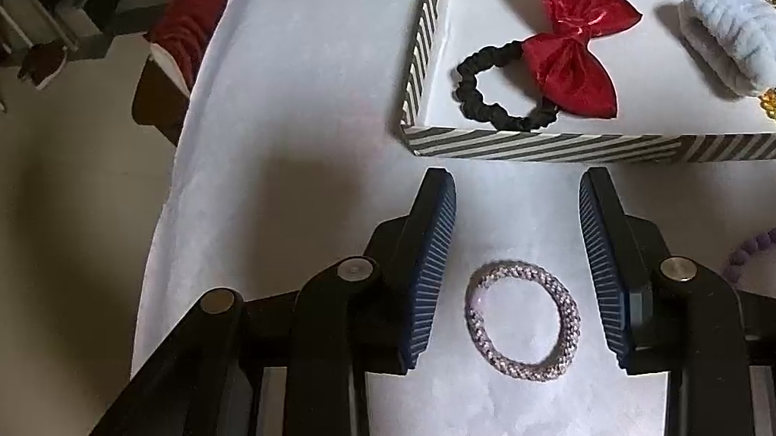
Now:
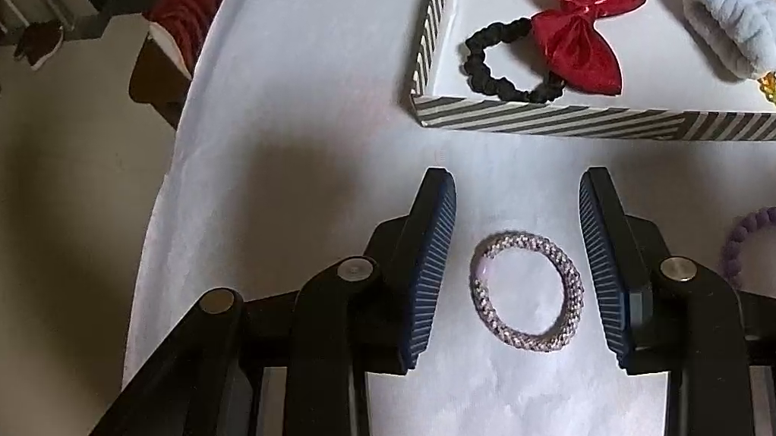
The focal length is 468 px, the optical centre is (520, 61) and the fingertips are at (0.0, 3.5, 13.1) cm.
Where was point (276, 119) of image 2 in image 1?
[272, 144]
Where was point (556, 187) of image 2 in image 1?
[551, 213]
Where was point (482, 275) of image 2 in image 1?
[478, 305]
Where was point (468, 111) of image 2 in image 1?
[461, 140]
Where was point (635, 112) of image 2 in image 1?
[629, 138]
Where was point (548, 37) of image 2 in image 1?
[541, 62]
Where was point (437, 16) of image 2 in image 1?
[427, 42]
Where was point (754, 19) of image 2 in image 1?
[752, 35]
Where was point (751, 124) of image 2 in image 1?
[751, 145]
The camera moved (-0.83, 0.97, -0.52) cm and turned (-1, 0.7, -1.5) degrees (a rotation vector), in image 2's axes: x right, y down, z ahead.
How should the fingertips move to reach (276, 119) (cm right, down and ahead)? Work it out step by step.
Match in image 1: (272, 144)
Lens distortion: too large to triangulate
Depth by eye ≈ 27.2 cm
Right of the camera ≈ -15.8 cm
Down from the camera ≈ 3.7 cm
From the fingertips = (right, down, depth) - fingertips = (-15.8, 3.7, 27.2) - (0.0, 3.5, 13.1) = (-15.8, 0.2, 14.1) cm
Is that point where the fingertips would close? no
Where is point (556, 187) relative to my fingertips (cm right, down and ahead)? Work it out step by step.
Match in image 1: (551, 213)
Lens distortion: too large to triangulate
Depth by eye ≈ 24.9 cm
Right of the camera ≈ 2.0 cm
Down from the camera ≈ 6.9 cm
From the fingertips = (right, down, depth) - fingertips = (2.0, 6.9, 24.9) - (0.0, 3.5, 13.1) = (2.0, 3.4, 11.8) cm
Is that point where the fingertips would close? no
